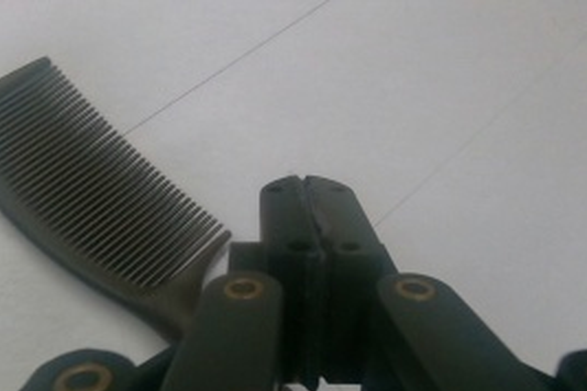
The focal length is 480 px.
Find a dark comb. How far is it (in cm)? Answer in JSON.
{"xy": [67, 181], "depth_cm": 17.6}
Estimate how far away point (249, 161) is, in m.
0.195
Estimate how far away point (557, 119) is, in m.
0.226
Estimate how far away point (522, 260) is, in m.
0.205
